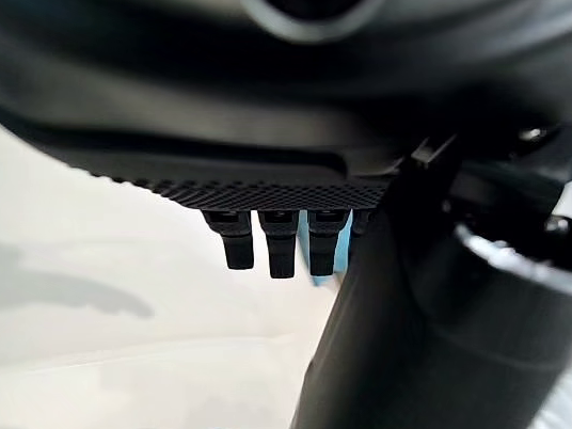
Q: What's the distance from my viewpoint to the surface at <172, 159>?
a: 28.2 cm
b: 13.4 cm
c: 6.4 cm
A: c
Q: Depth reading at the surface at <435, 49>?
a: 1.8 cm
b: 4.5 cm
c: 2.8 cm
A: b
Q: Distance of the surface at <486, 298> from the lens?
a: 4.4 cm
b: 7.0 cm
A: a
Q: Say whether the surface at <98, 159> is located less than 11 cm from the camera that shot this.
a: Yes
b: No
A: a
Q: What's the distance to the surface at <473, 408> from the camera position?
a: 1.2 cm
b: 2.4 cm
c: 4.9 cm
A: c
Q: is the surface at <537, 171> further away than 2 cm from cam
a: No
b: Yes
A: b
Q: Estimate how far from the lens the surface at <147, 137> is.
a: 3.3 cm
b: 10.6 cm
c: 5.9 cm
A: c
